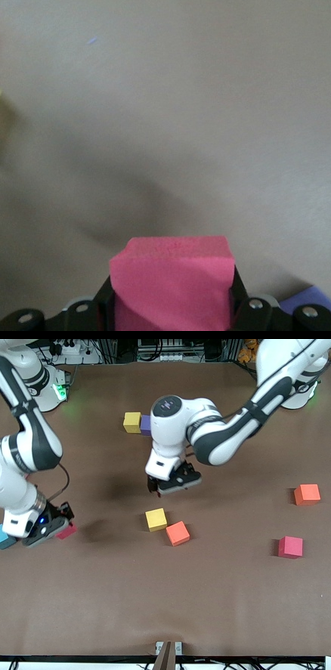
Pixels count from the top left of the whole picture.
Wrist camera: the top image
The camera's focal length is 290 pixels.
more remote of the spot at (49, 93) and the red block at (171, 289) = the spot at (49, 93)
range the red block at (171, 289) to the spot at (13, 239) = 25.6 centimeters
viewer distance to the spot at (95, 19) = 32.0 centimeters
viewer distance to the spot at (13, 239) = 32.9 centimeters
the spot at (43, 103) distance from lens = 32.8 centimeters
